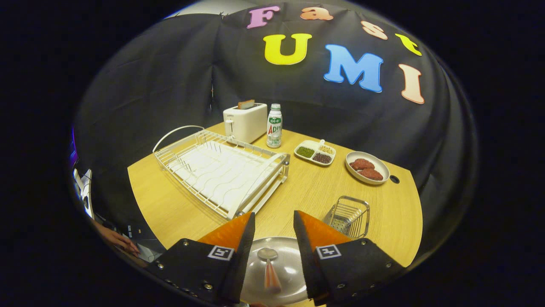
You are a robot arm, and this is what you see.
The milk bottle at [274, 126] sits 0.507 metres from the camera.
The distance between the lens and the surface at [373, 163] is 0.494 metres.
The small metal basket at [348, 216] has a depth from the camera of 0.277 metres.
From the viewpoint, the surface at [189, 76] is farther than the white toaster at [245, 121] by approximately 0.143 metres.
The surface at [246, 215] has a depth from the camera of 0.129 metres.
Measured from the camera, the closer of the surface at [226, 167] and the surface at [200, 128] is the surface at [226, 167].
